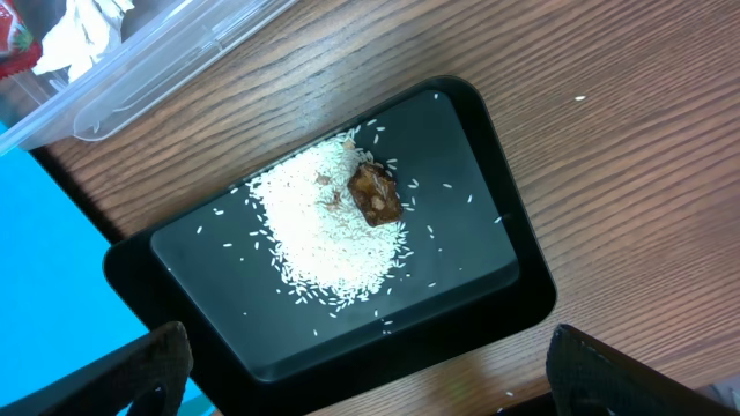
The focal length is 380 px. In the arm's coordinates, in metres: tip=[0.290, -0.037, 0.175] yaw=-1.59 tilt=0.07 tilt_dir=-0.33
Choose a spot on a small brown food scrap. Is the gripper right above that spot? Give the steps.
Small brown food scrap: at (371, 185)
Where the gripper would land: (363, 171)
Offset right in the picture ~ 0.005 m
Offset up in the picture ~ -0.008 m
Picture right, in the arm's axes = (cos(yaw), sin(yaw)) = (cos(-1.59), sin(-1.59)) = (-0.019, -1.000)
Picture up, in the arm's axes = (-sin(yaw), cos(yaw)) = (1.000, -0.019)
Move = offset right * picture right + offset up * picture up = 0.005 * (-0.019, -1.000) + (-0.008) * (1.000, -0.019) = (-0.008, -0.005) m
Target = tip + move = (0.290, -0.037) + (-0.008, -0.005) = (0.282, -0.042) m
Distance to move = sqrt((-0.008)**2 + (-0.005)**2) = 0.009 m
Lined up (within 0.02 m)? 0.009 < 0.02, so yes
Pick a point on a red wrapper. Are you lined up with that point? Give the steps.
Red wrapper: at (29, 50)
Where the gripper would land: (363, 171)
Offset right in the picture ~ -0.196 m
Offset up in the picture ~ 0.075 m
Picture right, in the arm's axes = (cos(yaw), sin(yaw)) = (cos(-1.59), sin(-1.59)) = (-0.019, -1.000)
Picture up, in the arm's axes = (-sin(yaw), cos(yaw)) = (1.000, -0.019)
Move = offset right * picture right + offset up * picture up = -0.196 * (-0.019, -1.000) + 0.075 * (1.000, -0.019) = (0.079, 0.195) m
Target = tip + move = (0.290, -0.037) + (0.079, 0.195) = (0.369, 0.158) m
Distance to move = sqrt(0.079**2 + 0.195**2) = 0.210 m
Lined up (within 0.02 m)? 0.210 >= 0.02, so no
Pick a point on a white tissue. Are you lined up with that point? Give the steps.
White tissue: at (83, 36)
Where the gripper would land: (363, 171)
Offset right in the picture ~ -0.162 m
Offset up in the picture ~ 0.083 m
Picture right, in the arm's axes = (cos(yaw), sin(yaw)) = (cos(-1.59), sin(-1.59)) = (-0.019, -1.000)
Picture up, in the arm's axes = (-sin(yaw), cos(yaw)) = (1.000, -0.019)
Move = offset right * picture right + offset up * picture up = -0.162 * (-0.019, -1.000) + 0.083 * (1.000, -0.019) = (0.086, 0.160) m
Target = tip + move = (0.290, -0.037) + (0.086, 0.160) = (0.376, 0.123) m
Distance to move = sqrt(0.086**2 + 0.160**2) = 0.182 m
Lined up (within 0.02 m)? 0.182 >= 0.02, so no
